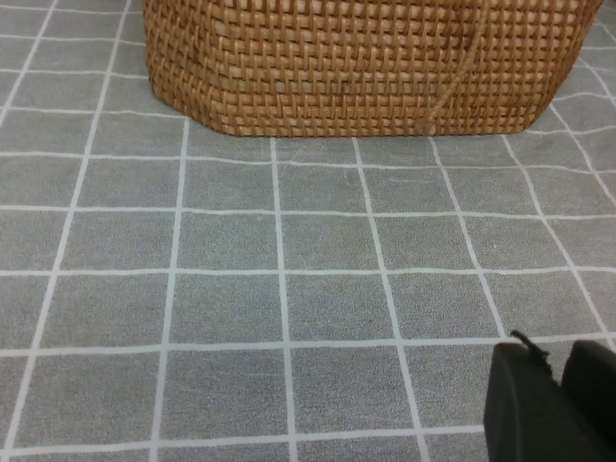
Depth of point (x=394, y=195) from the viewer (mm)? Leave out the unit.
316
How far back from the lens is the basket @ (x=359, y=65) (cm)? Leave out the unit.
31.6
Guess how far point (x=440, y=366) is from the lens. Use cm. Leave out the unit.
23.8
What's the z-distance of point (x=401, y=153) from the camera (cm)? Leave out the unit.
34.5
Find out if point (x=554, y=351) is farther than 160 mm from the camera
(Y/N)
Y
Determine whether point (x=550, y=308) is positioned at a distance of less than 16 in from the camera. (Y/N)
Y
